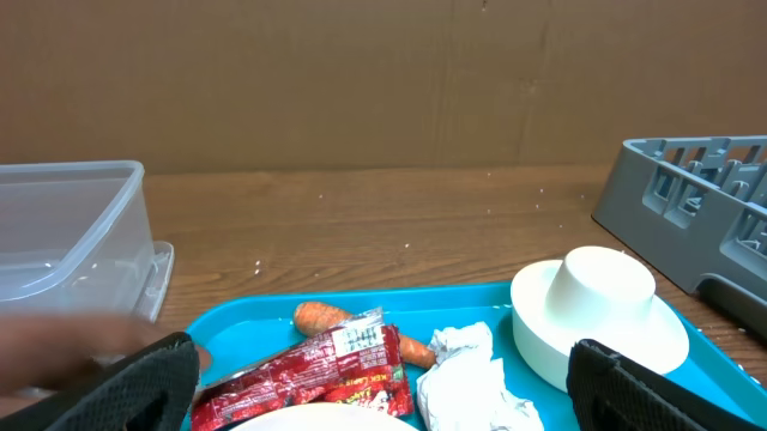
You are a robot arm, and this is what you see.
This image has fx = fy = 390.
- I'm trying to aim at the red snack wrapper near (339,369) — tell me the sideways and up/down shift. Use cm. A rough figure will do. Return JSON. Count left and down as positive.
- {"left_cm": 3, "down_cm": 14}
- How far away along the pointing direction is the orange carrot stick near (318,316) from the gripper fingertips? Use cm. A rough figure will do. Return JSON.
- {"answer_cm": 17}
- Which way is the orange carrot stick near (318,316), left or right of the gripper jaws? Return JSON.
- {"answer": "left"}
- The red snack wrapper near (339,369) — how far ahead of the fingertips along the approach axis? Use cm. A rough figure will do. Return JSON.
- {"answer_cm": 12}
